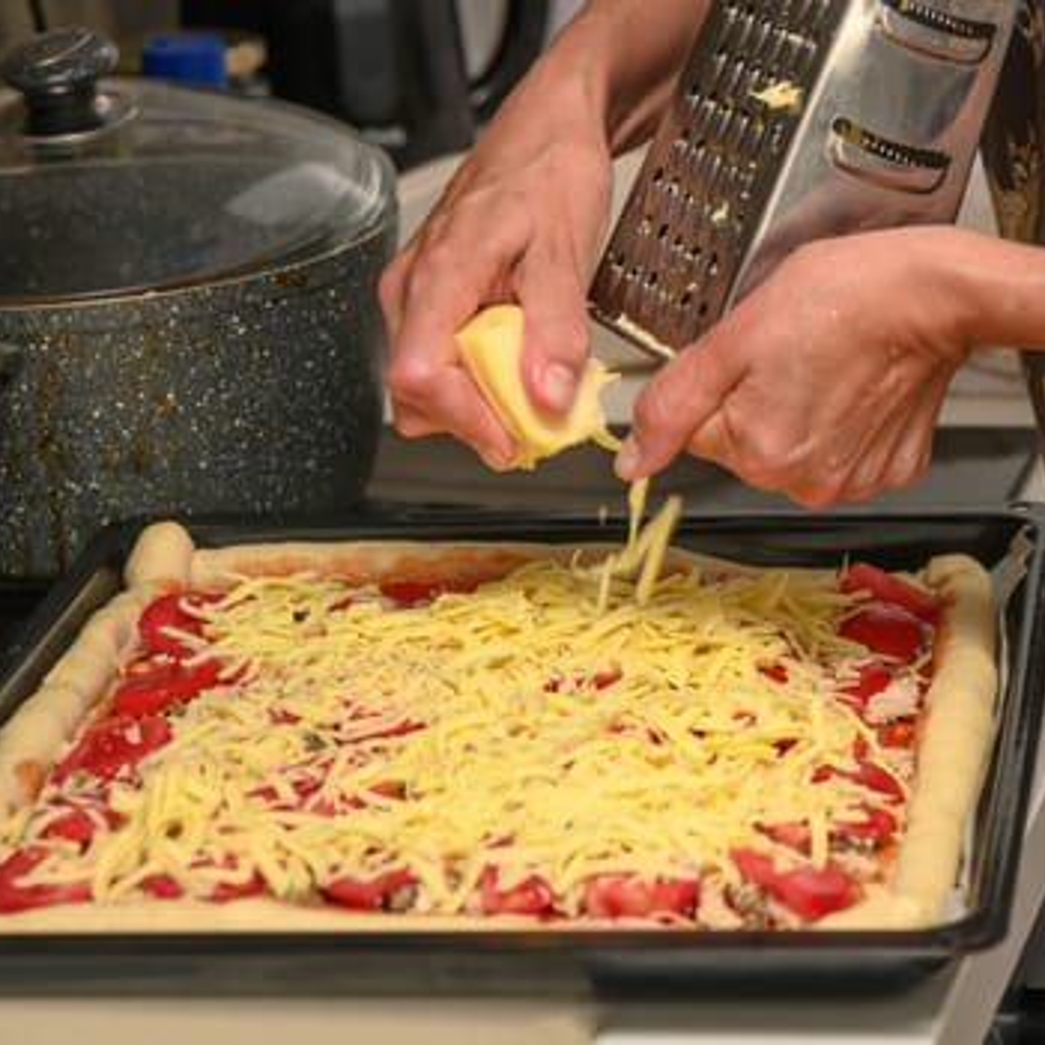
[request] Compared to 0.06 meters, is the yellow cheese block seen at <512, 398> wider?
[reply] No
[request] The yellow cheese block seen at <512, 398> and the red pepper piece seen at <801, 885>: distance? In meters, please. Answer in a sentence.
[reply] Taking depth into account, the yellow cheese block seen at <512, 398> and the red pepper piece seen at <801, 885> are 0.28 meters apart.
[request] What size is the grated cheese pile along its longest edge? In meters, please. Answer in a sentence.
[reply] Measured along its longest side, the grated cheese pile is about 0.38 meters.
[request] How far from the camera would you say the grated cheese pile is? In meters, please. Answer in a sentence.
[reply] The photo places the grated cheese pile at a depth of 1.66 meters.
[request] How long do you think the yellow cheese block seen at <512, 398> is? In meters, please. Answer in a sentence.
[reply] At full length, the yellow cheese block seen at <512, 398> measures close to 0.08 meters.
